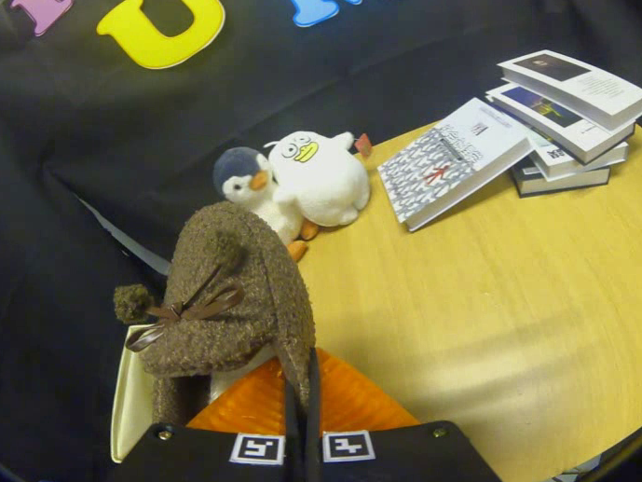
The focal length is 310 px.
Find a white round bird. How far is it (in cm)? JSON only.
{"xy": [320, 173], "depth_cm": 50.2}
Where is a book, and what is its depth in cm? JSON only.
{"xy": [469, 148], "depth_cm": 41.2}
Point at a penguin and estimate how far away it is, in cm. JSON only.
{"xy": [241, 173], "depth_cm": 47.9}
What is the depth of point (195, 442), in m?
0.063
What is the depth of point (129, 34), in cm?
55.3
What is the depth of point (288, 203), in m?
0.525
